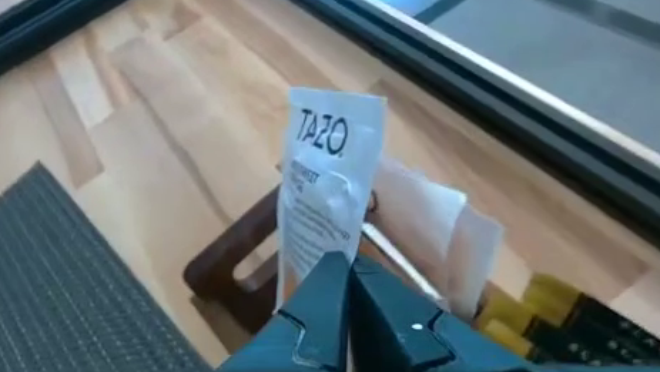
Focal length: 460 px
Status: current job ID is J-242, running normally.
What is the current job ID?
The current job ID is J-242.
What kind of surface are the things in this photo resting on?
They are on a light wooden surface with a patchwork of planks.
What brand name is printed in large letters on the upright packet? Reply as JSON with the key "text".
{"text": "TAZO"}
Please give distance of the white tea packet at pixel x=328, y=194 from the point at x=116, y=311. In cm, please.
The distance is about 17.3 cm.
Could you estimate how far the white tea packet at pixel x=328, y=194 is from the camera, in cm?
Around 12.3 cm.
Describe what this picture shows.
A dark gripper is at a white Tazo packet, with other packets, a dark brown wooden item and some yellow and black objects nearby on a wooden surface.
